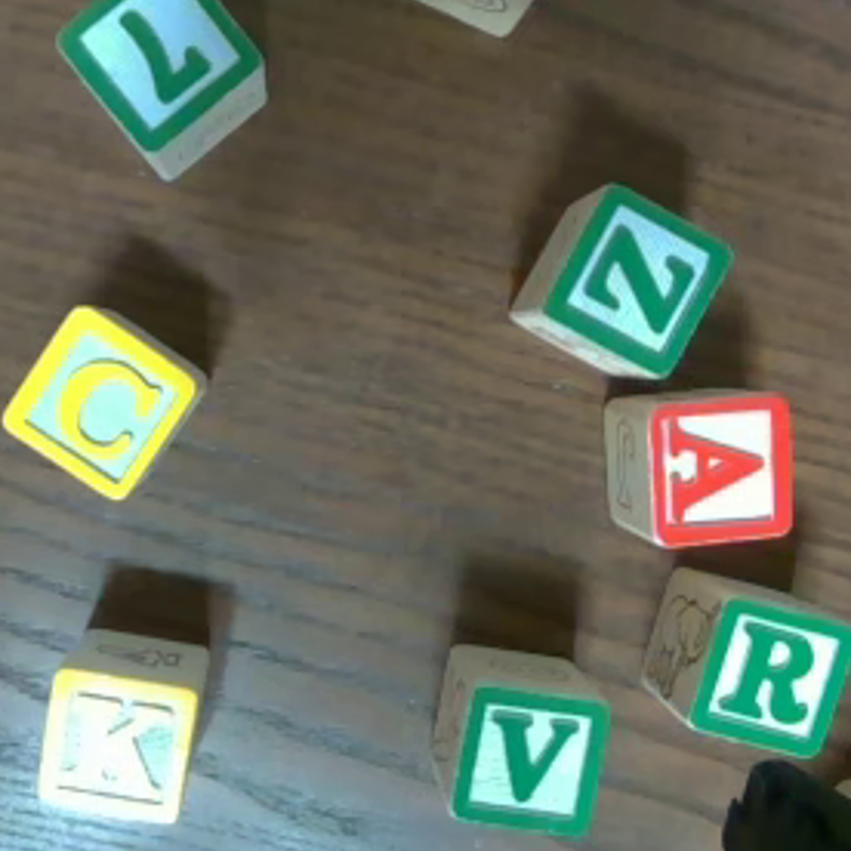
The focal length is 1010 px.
| the yellow-faced cube near (106, 399) width estimate (centimeters) | 3.0 |
| the yellow-faced cube near (106, 399) range from camera (centimeters) | 20.0 |
